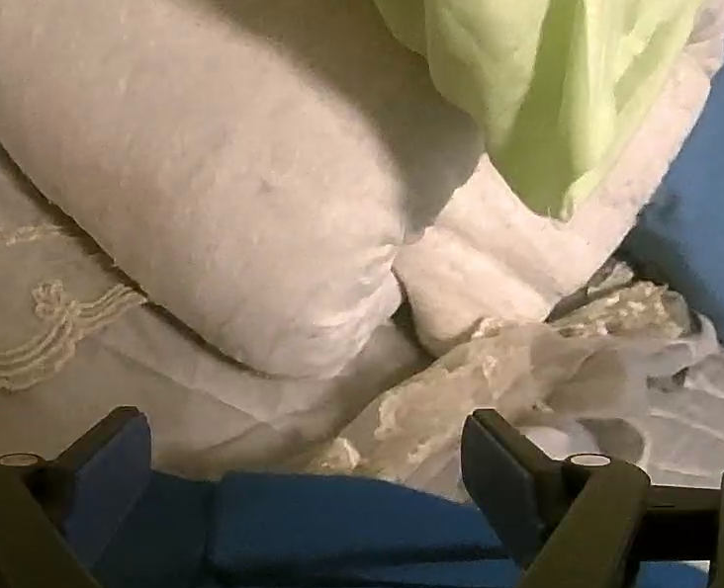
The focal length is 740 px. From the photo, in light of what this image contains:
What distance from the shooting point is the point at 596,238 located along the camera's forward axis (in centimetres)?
37.5

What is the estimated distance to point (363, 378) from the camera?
0.33m

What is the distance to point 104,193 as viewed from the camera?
259 mm

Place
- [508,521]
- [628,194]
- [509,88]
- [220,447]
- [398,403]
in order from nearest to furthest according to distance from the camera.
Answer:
[508,521] → [509,88] → [220,447] → [398,403] → [628,194]

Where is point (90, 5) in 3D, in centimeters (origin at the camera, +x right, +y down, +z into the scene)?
(-10.1, -10.8, 24.1)

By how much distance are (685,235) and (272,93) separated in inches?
13.50

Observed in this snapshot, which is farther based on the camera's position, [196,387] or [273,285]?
[196,387]

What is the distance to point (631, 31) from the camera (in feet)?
0.64

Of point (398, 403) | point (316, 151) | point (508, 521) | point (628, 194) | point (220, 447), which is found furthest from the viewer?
point (628, 194)

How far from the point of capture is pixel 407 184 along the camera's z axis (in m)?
0.25

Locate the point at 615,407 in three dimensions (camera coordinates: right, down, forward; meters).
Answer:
(0.123, 0.056, 0.333)

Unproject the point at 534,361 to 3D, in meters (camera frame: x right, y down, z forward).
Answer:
(0.088, 0.034, 0.358)

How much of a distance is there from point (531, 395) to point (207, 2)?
23.4cm

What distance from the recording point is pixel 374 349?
0.35 metres

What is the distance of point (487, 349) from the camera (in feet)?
1.15

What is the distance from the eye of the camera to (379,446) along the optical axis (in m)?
0.29

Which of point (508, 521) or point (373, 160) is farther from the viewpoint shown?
point (373, 160)

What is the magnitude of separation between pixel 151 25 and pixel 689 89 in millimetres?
332

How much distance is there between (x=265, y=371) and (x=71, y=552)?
0.21 m

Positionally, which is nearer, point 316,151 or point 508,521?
point 508,521

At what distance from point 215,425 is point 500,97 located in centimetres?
16.8

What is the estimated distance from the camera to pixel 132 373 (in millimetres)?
274

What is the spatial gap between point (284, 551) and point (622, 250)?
36.7 cm
